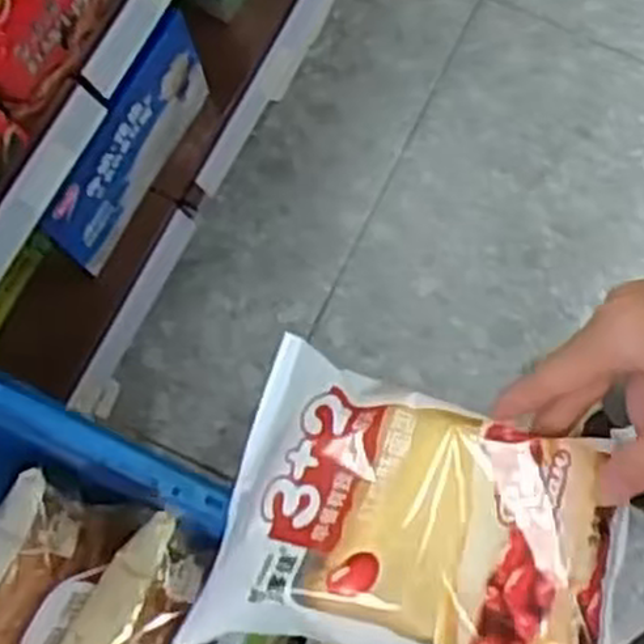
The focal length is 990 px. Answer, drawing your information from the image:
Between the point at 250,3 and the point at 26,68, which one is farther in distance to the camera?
the point at 250,3

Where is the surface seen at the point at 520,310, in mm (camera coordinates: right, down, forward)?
(263, -14, 1302)

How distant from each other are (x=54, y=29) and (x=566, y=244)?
2.440 ft

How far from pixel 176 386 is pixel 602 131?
680 mm

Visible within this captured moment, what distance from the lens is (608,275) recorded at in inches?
50.96

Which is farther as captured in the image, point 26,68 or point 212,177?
point 212,177

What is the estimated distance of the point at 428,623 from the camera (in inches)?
15.92

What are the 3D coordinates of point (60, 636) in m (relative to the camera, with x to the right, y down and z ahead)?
(-0.183, 0.221, 0.763)

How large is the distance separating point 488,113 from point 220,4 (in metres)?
0.403

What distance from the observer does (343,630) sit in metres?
0.413

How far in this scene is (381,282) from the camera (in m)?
1.324

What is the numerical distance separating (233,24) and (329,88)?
0.176 m

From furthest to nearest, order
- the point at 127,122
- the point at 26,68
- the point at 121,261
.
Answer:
the point at 121,261 → the point at 127,122 → the point at 26,68

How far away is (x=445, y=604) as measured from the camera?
406 millimetres

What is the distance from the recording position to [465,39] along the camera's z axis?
1391 mm

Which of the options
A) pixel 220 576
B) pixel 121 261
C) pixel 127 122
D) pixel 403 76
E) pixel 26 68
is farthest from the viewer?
pixel 403 76

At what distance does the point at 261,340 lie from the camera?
52.22 inches

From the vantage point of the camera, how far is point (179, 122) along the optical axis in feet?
3.821

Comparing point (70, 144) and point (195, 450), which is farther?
point (195, 450)

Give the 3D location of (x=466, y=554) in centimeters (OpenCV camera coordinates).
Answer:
(6.0, 9.4, 41.4)

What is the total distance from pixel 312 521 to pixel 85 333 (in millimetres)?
853

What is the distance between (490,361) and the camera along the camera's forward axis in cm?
128.7

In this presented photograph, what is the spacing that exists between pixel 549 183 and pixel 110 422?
65.8 centimetres
